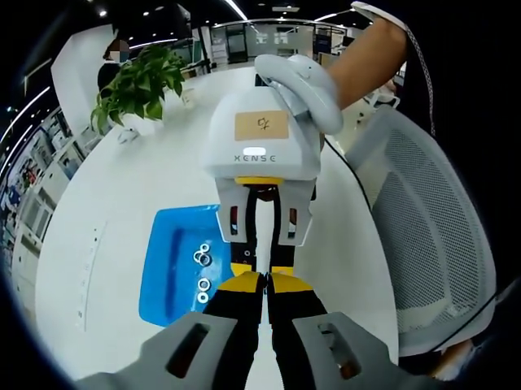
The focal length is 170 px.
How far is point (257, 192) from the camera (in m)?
0.15
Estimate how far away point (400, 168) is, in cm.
24.9
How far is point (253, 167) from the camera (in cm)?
7.8
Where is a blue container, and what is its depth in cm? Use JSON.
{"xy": [172, 274], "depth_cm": 21.4}
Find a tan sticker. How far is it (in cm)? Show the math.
Position in the image: (259, 125)
Opposite edges: (235, 126), (288, 124)
Size in the image = sqrt((288 - 235)^2 + (126 - 124)^2) = 53 px
Real size ≈ 2.5 cm
Depth = focal length * real size / size in the image = 170 * 2.5 / 53 = 8.0 cm
